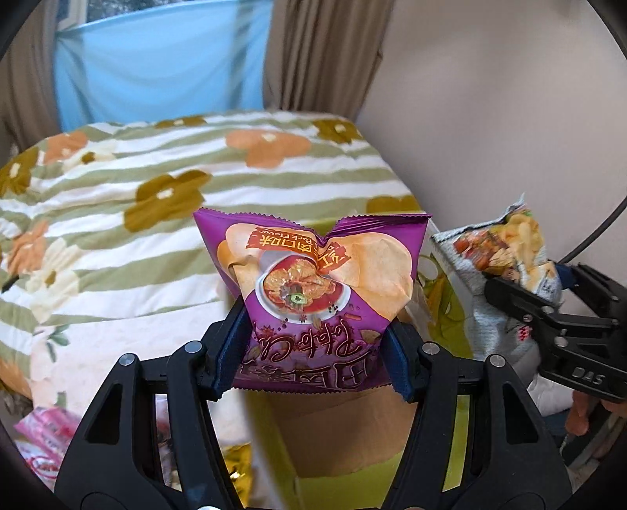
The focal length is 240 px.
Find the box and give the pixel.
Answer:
(353, 424)

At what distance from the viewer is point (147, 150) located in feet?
2.33

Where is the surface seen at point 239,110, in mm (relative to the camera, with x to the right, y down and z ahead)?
(-415, -725, 1178)

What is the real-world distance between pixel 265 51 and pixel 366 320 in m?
1.20

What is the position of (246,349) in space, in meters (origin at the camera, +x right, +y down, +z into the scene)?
(-0.028, 0.046, 0.092)

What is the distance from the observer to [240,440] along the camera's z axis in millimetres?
200

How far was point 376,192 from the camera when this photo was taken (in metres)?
0.80

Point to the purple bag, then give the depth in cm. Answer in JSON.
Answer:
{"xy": [318, 290], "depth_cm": 9.9}

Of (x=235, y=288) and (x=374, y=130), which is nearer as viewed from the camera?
(x=235, y=288)

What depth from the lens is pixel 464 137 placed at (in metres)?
0.66

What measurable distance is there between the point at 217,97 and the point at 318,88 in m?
0.55

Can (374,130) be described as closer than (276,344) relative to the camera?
No

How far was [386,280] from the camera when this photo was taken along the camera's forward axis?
10.7 cm

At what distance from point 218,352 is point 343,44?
133.1 cm

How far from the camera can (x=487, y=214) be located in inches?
25.26

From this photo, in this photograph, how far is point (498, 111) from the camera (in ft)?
1.67

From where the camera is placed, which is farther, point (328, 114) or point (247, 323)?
point (328, 114)

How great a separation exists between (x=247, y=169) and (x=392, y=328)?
0.75 m

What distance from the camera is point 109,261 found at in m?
0.46
